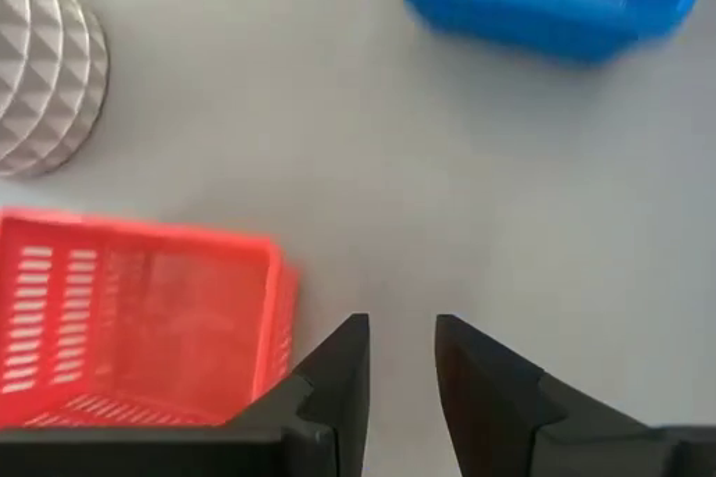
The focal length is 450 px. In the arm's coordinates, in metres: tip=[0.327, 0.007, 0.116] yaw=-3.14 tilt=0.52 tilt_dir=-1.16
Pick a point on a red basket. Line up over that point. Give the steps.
Red basket: at (141, 310)
Going straight down, the gripper lands at: (437, 321)
Gap right in the picture ≈ -0.176 m
Gap up in the picture ≈ 0.005 m
Picture right, in the arm's axes = (cos(yaw), sin(yaw)) = (cos(-3.14), sin(-3.14)) = (-1.000, -0.002)
Picture up, in the arm's axes = (-sin(yaw), cos(yaw)) = (0.002, -1.000)
Move = gap right × picture right + gap up × picture up = -0.176 × (-1.000, -0.002) + 0.005 × (0.002, -1.000) = (0.176, -0.005) m
Target = tip + move = (0.327, 0.007) + (0.176, -0.005) = (0.503, 0.002) m
Length of the move = √(0.176² + (-0.005)²) = 0.176 m
Lined up before the move (within 0.02 m)? 0.176 ≥ 0.02, so no
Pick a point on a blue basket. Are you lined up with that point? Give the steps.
Blue basket: at (583, 29)
Going straight down, the gripper lands at: (437, 321)
Gap right in the picture ≈ 0.062 m
Gap up in the picture ≈ 0.113 m
Picture right, in the arm's axes = (cos(yaw), sin(yaw)) = (cos(-3.14), sin(-3.14)) = (-1.000, -0.002)
Picture up, in the arm's axes = (-sin(yaw), cos(yaw)) = (0.002, -1.000)
Move = gap right × picture right + gap up × picture up = 0.062 × (-1.000, -0.002) + 0.113 × (0.002, -1.000) = (-0.062, -0.113) m
Target = tip + move = (0.327, 0.007) + (-0.062, -0.113) = (0.265, -0.106) m
Length of the move = √((-0.062)² + (-0.113)²) = 0.129 m
Lined up (within 0.02 m)? 0.129 ≥ 0.02, so no
